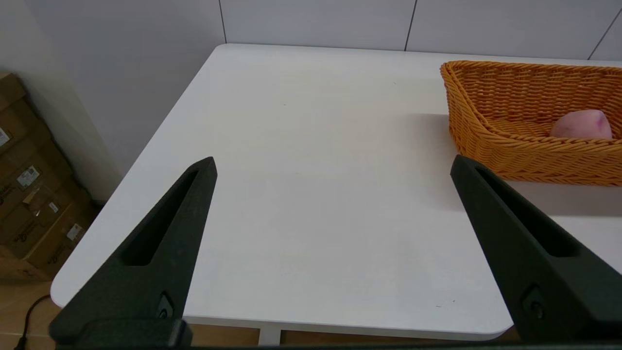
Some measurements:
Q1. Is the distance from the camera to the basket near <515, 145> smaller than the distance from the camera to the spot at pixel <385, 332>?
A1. nope

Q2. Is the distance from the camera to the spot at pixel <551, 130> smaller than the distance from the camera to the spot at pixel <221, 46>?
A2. yep

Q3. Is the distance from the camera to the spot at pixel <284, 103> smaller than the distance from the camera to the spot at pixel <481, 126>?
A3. nope

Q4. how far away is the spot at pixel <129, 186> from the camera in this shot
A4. 36.7 cm

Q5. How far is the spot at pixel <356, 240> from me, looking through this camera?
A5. 32.8 cm

